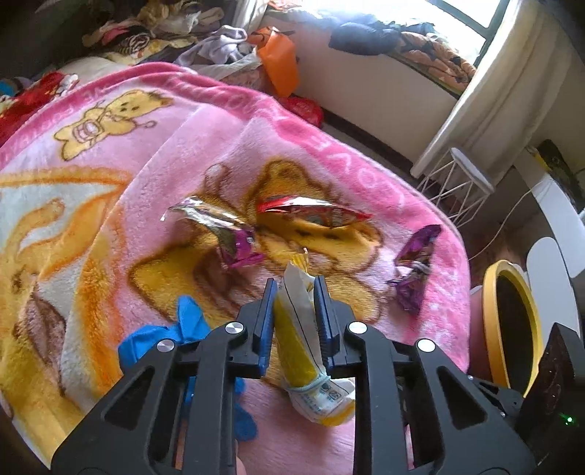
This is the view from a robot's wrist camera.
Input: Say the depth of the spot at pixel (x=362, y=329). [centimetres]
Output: Close to 7.6 cm.
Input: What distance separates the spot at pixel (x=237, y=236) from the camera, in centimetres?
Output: 14.8 cm.
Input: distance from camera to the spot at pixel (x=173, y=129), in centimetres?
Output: About 23.8 cm.
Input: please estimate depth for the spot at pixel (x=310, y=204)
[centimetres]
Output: 20.2 cm, roughly.
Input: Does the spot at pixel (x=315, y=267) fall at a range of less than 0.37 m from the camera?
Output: Yes
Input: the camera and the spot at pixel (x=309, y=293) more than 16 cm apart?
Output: No
